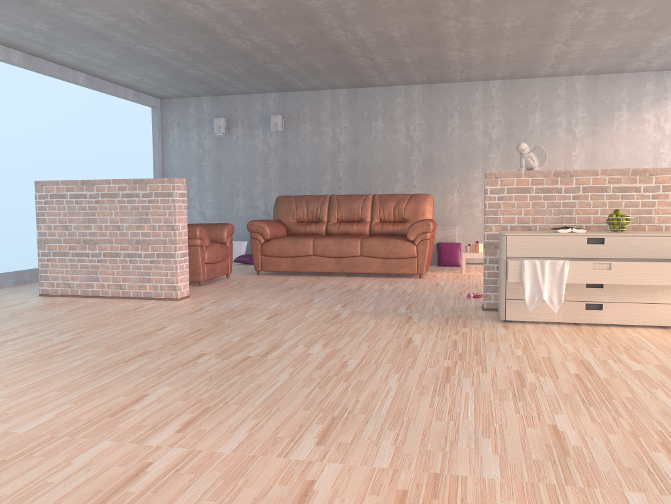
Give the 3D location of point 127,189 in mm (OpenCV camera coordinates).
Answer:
(-1817, -547, 5075)

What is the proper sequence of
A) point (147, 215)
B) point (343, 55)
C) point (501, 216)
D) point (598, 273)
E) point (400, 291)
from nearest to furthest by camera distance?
point (598, 273), point (501, 216), point (147, 215), point (400, 291), point (343, 55)

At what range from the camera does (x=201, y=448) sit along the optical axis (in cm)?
193

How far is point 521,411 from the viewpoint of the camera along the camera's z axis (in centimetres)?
226

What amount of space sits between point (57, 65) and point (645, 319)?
654 cm

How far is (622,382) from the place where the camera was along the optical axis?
2.61 meters

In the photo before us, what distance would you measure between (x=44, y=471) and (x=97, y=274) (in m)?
3.69

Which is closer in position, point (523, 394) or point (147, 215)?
point (523, 394)

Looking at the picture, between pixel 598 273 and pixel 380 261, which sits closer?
pixel 598 273

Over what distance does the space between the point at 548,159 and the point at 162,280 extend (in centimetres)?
526

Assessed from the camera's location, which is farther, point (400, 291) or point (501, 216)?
point (400, 291)

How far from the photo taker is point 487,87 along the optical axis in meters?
7.79

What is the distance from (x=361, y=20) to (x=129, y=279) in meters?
3.10

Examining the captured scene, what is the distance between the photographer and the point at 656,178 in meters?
4.10

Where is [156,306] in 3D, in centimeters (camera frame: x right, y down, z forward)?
(-147, 44, 477)

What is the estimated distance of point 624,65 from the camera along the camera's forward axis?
701 centimetres

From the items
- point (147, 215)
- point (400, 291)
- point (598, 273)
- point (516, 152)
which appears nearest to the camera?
point (598, 273)

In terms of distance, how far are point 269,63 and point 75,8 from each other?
93.0 inches

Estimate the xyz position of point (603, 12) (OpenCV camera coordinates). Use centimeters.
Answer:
(233, -208, 505)

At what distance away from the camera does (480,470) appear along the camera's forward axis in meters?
1.76

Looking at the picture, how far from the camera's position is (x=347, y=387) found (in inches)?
101

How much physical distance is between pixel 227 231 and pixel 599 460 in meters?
5.22

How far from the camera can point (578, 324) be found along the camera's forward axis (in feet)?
12.8
